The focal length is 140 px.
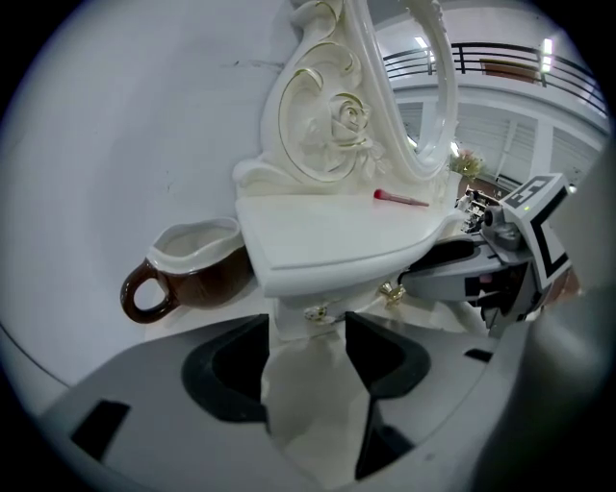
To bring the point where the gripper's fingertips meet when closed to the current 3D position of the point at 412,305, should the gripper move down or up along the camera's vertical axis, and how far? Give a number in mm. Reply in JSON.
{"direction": "down", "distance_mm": 21}

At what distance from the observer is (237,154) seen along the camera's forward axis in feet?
0.455

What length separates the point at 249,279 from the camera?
16.0 cm

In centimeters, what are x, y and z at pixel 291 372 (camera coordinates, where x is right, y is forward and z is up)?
(-1.4, 9.1, -9.8)

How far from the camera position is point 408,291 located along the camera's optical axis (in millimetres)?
130

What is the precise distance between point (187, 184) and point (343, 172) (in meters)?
0.192

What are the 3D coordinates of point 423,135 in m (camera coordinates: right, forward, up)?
(0.357, 0.315, 0.350)

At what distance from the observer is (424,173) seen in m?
0.277

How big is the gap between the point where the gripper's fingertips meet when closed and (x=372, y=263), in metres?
0.068

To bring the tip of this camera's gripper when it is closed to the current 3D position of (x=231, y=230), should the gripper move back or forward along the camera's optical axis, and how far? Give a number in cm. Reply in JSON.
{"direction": "forward", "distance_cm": 4.1}

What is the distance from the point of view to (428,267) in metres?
0.120

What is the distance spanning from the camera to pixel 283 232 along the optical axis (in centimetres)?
7.8

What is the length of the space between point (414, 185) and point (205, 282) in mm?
429

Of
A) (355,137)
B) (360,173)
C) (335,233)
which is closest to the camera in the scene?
(335,233)

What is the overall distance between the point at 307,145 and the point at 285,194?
0.063 metres

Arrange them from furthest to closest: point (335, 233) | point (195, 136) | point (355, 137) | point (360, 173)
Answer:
point (360, 173)
point (355, 137)
point (195, 136)
point (335, 233)

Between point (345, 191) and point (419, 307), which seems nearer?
point (419, 307)

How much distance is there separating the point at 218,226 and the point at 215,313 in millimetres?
100

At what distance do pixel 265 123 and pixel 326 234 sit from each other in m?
0.142

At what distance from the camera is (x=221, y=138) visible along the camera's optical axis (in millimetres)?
123

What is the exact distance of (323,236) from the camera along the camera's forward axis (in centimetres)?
7.7

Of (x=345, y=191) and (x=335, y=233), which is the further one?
(x=345, y=191)

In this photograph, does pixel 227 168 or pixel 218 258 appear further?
pixel 227 168

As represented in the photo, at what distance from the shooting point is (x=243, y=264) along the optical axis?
0.431ft

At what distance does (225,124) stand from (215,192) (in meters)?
0.079

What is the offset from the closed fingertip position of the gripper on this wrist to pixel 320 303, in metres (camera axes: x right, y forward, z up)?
(-0.001, -0.021, 0.017)

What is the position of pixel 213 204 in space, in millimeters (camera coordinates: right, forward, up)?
(-115, 151, 51)
